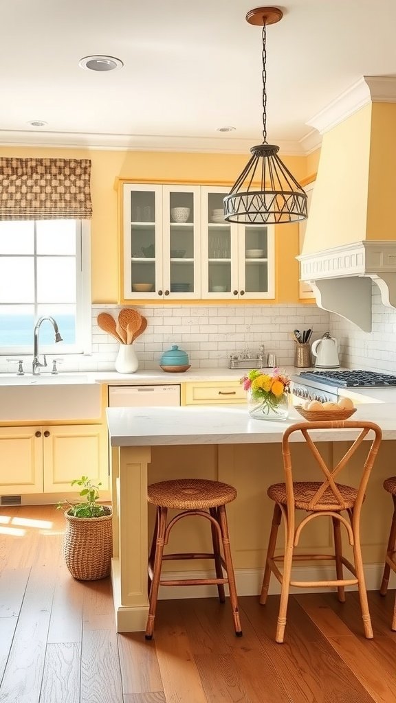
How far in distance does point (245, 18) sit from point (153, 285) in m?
2.46

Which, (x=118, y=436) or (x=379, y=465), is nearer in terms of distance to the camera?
(x=118, y=436)

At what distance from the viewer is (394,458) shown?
3.53 metres

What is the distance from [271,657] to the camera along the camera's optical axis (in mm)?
2791

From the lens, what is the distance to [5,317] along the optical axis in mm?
5684

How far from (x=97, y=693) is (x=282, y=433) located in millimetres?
1224

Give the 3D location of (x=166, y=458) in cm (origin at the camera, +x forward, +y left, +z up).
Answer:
(341, 15, -52)

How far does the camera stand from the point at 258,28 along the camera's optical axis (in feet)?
11.3

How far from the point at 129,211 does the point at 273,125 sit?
1260mm

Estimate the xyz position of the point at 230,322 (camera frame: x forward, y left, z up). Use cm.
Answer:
(595, -28, 25)

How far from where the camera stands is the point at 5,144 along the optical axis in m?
5.46

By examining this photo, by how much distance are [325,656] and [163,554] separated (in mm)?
892

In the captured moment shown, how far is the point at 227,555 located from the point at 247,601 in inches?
19.9

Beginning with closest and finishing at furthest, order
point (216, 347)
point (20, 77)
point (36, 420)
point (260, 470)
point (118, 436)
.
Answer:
point (118, 436), point (260, 470), point (20, 77), point (36, 420), point (216, 347)

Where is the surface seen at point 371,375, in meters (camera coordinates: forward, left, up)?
(4.81, -1.19, -0.16)

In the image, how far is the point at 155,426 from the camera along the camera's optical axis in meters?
3.14

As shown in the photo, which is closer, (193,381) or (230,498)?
(230,498)

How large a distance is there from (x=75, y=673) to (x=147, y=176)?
396 centimetres

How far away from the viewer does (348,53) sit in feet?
12.5

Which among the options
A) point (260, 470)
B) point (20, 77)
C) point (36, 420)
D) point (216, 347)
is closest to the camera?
point (260, 470)

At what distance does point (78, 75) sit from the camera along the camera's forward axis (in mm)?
4102

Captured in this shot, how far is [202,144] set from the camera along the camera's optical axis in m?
5.61

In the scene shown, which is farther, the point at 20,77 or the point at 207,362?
the point at 207,362
